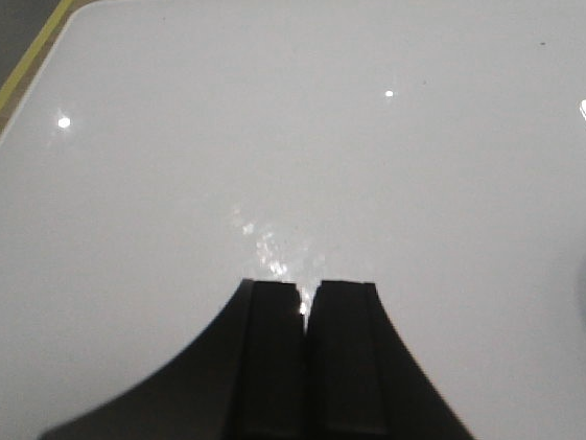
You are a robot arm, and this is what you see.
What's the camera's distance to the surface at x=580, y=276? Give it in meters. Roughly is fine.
0.40 m
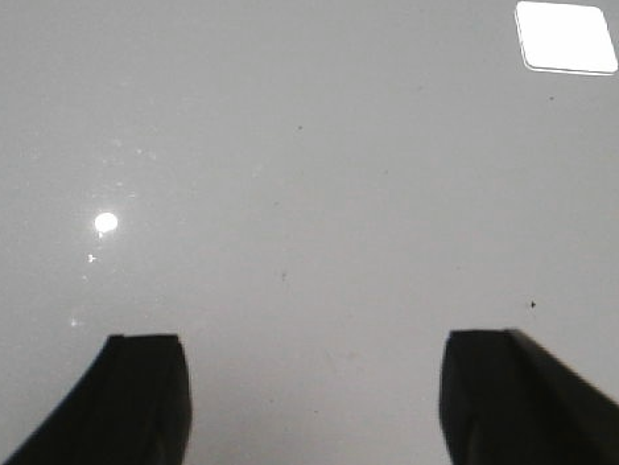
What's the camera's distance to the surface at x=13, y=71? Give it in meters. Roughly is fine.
0.46 m
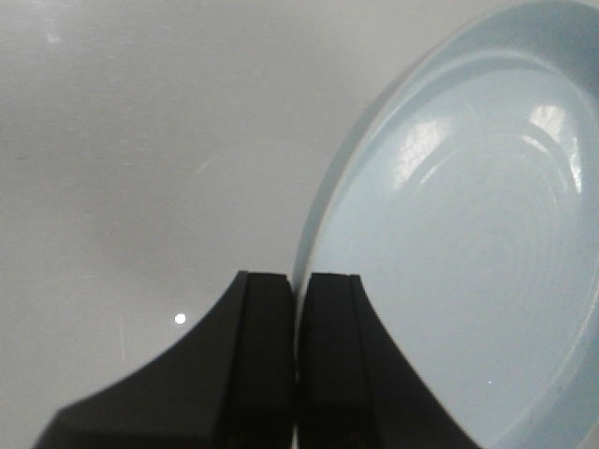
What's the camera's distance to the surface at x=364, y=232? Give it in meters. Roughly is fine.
0.14 m
